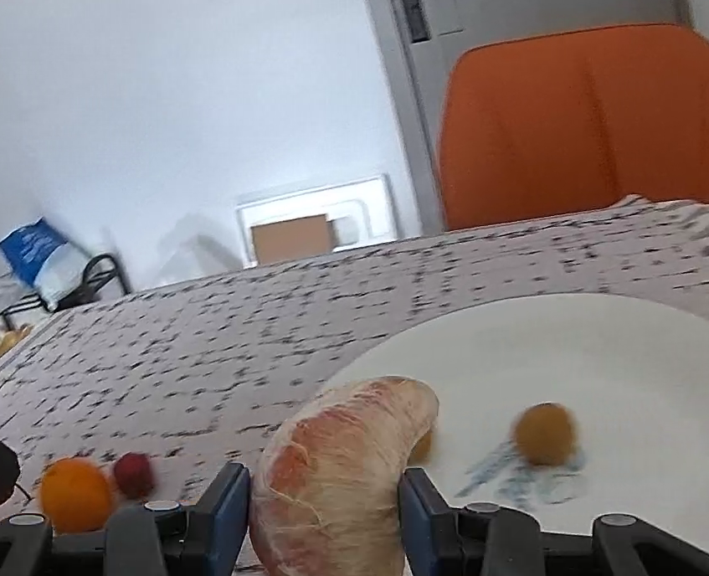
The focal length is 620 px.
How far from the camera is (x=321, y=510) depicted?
4.60 inches

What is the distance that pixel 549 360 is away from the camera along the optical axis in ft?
0.981

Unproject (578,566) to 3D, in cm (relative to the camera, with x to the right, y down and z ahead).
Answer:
(3.4, 4.1, 8.2)

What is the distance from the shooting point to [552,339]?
30.3 cm

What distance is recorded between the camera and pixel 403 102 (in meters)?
1.671

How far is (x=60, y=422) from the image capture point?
1.282 feet

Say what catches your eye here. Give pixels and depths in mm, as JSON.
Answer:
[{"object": "white plate", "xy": [670, 363], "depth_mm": 258}, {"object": "large peeled pomelo segment", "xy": [340, 501], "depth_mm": 119}]

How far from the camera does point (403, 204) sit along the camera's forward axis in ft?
5.874

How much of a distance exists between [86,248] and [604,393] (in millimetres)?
2026

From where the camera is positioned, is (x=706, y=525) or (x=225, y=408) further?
(x=225, y=408)

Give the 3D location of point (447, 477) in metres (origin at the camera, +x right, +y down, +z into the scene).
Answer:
(0.041, 0.081, 0.259)

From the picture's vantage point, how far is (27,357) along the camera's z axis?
54.9 cm

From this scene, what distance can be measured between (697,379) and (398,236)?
1.582m

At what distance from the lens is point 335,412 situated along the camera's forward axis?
0.443 ft

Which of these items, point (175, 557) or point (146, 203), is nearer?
point (175, 557)

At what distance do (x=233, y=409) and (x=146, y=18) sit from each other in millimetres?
1667

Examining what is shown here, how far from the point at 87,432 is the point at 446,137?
0.525 meters

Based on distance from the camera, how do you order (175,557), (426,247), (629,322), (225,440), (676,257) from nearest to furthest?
(175,557) → (629,322) → (225,440) → (676,257) → (426,247)
